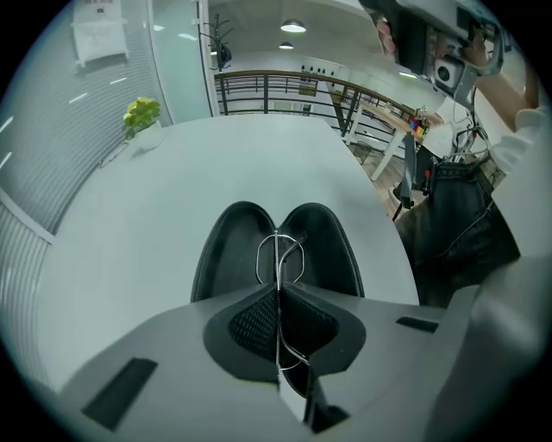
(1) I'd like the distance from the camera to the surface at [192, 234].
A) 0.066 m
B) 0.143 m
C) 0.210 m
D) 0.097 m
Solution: B) 0.143 m
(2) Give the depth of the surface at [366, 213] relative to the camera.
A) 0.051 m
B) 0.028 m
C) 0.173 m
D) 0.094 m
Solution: C) 0.173 m
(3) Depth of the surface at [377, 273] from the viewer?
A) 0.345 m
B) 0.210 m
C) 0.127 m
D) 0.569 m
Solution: C) 0.127 m
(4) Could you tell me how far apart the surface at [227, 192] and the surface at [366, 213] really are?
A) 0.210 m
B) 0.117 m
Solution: A) 0.210 m
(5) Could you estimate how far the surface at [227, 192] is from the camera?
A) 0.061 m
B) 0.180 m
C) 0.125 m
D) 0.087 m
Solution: B) 0.180 m
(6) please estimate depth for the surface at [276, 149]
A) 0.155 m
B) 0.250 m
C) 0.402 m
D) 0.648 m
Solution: B) 0.250 m
